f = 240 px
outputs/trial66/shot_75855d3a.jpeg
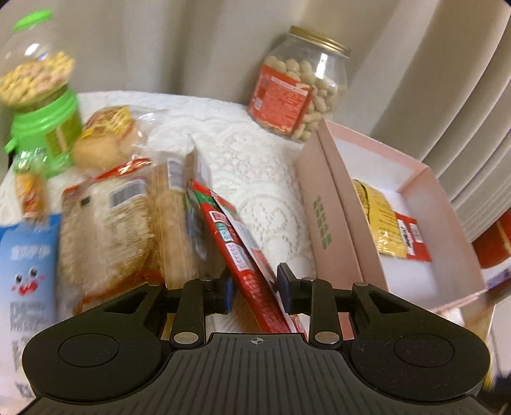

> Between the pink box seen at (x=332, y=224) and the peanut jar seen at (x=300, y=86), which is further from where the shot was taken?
The peanut jar
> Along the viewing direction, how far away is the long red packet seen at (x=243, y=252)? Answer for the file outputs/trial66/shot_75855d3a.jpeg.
Roughly 13.5cm
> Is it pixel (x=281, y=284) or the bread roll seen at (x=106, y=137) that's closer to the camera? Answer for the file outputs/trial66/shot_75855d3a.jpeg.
Pixel (x=281, y=284)
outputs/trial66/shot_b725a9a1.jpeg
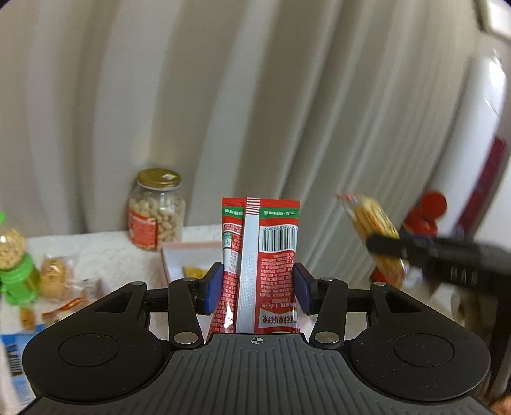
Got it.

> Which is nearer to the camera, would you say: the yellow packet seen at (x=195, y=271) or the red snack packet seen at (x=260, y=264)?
The red snack packet
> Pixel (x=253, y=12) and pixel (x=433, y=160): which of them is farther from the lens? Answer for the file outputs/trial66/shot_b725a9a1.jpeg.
Pixel (x=433, y=160)
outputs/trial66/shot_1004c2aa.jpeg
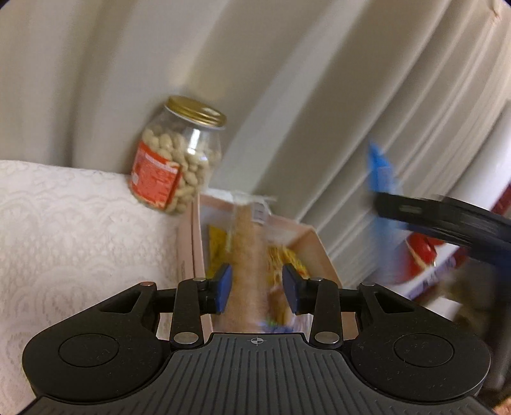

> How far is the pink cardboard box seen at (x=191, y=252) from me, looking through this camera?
Roughly 22.8cm
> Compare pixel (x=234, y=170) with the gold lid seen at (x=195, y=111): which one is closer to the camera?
The gold lid seen at (x=195, y=111)
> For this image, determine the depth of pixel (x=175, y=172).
Roughly 28.3cm
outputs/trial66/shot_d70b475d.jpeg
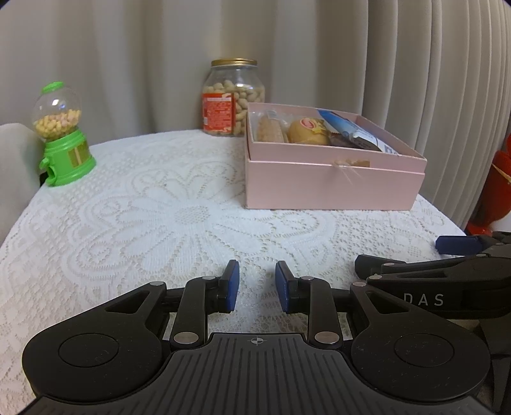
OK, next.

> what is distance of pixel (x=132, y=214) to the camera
Roughly 21.9cm
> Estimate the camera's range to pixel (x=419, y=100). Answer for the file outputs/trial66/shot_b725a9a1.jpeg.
Roughly 68.1cm
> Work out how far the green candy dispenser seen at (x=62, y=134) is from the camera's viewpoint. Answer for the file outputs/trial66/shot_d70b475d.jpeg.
Roughly 23.9cm
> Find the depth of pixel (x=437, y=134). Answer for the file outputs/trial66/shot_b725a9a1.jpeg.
Roughly 96.4cm
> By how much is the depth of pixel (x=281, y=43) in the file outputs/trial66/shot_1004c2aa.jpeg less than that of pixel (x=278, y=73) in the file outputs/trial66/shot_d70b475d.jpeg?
15.6cm
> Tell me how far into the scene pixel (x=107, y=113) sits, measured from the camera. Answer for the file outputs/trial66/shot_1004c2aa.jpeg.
Roughly 24.8cm
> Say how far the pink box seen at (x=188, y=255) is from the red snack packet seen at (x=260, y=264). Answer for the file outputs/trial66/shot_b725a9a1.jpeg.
Roughly 32.7cm
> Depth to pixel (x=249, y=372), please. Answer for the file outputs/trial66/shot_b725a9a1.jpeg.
Roughly 5.0cm
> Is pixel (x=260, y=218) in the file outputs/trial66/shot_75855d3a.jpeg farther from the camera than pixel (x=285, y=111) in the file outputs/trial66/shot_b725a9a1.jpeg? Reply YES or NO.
NO
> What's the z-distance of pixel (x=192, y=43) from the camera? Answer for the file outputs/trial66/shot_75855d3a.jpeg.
Roughly 25.4cm
